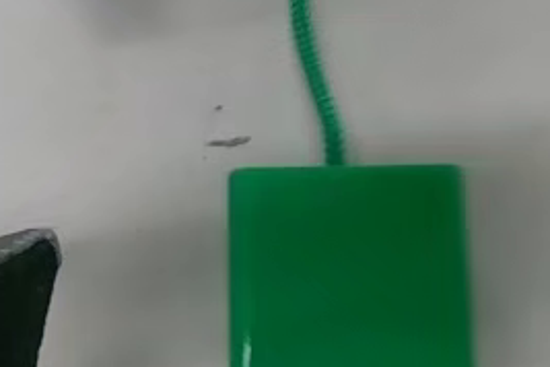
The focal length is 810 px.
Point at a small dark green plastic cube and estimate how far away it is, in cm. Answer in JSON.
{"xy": [347, 256], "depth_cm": 9.5}
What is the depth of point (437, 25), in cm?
12.4
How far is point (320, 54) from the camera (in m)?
0.123
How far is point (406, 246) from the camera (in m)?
0.095
